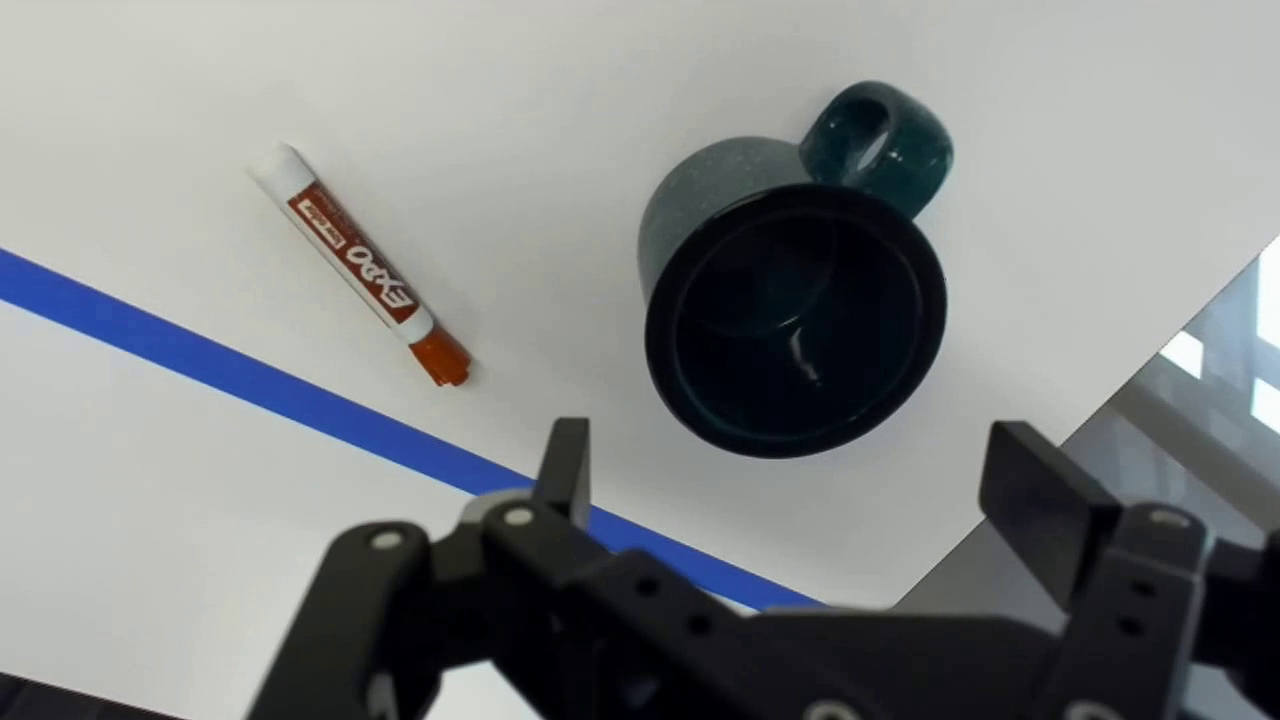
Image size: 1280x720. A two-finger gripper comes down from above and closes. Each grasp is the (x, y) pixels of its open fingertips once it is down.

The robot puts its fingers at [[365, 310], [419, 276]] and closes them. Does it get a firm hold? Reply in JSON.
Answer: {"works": true}

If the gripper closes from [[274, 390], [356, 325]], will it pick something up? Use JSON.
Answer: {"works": false, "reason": "misses"}

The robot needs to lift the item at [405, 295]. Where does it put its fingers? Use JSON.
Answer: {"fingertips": [[344, 300], [412, 252]]}

